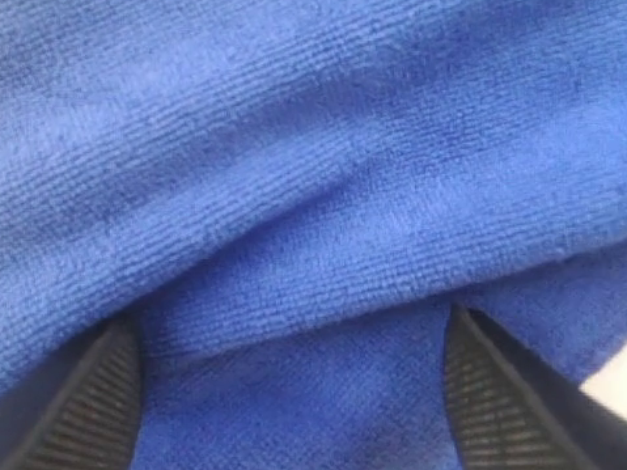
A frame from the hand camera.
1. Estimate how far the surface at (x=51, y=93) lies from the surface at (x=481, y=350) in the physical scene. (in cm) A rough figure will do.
8
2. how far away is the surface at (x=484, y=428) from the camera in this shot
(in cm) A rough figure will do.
10
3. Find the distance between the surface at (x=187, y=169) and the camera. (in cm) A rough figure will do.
10
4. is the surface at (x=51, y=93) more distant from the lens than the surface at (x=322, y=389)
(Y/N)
N
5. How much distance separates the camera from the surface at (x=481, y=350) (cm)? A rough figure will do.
10
